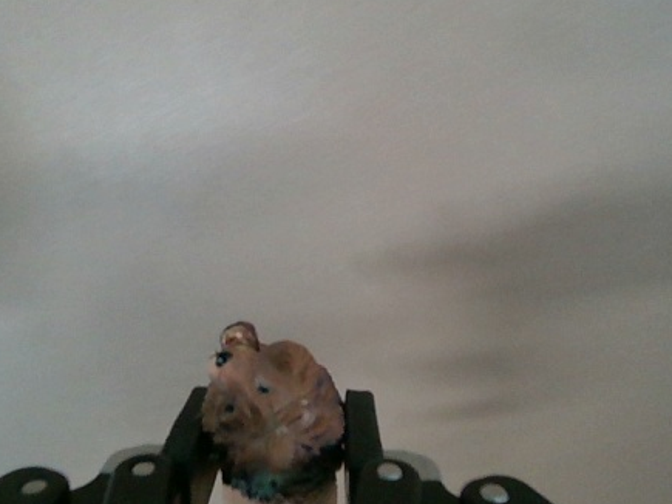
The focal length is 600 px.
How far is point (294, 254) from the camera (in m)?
0.278
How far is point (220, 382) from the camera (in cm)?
12.9
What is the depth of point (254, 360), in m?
0.130
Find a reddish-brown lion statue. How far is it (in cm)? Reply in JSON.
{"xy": [271, 404], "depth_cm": 12.6}
